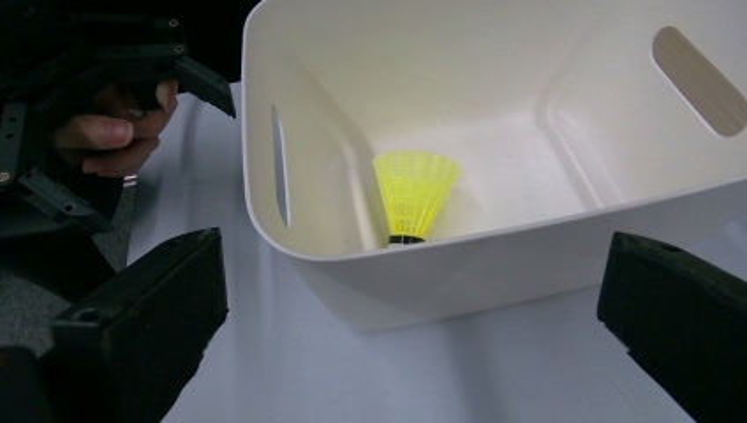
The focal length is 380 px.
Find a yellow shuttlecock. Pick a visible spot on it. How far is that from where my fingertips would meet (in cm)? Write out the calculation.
Where the fingertips would meet: pixel (403, 233), depth ≈ 11.2 cm
Yellow shuttlecock: pixel (411, 194), depth ≈ 27.3 cm
Forward = object depth − fingertip depth = 27.3 − 11.2 = 16.1 cm
Right of the fingertips ≈ 1.9 cm
Down from the fingertips ≈ -1.8 cm
Distance = √(forward² + right² + down²) = √(16.1² + 1.9² + (-1.8)²) = 16.3 cm
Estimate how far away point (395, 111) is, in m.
0.32
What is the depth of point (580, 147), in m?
0.32
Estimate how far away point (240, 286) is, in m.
0.29
